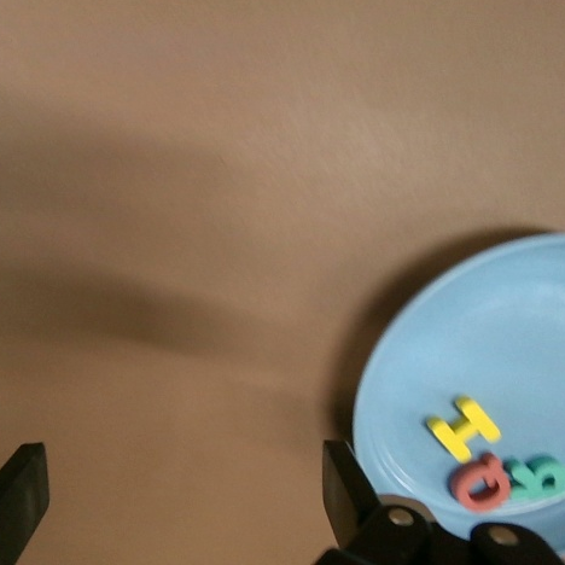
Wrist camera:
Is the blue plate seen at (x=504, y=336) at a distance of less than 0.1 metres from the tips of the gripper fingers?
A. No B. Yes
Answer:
A
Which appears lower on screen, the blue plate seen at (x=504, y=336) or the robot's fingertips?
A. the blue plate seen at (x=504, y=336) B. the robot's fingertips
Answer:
B
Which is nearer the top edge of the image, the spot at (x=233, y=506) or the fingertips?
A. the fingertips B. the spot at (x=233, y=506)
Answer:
A
